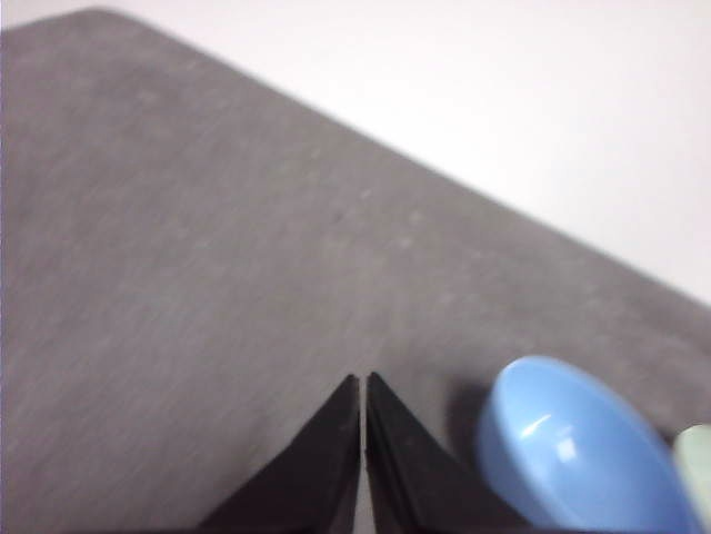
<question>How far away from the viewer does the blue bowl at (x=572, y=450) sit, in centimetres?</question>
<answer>Approximately 34.8 centimeters.</answer>
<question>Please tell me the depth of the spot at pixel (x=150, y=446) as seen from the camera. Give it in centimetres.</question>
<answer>Depth: 22.7 centimeters.</answer>
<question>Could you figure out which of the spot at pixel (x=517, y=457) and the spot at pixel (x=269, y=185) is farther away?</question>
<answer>That's the spot at pixel (x=269, y=185).</answer>
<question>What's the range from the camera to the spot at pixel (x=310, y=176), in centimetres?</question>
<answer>About 52.7 centimeters.</answer>
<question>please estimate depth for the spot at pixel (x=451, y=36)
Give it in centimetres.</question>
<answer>About 64.6 centimeters from the camera.</answer>
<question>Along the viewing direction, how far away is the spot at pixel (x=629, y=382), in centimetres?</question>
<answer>51.6 centimeters from the camera.</answer>
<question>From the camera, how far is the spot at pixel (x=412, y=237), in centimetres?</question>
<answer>Roughly 53.1 centimeters.</answer>
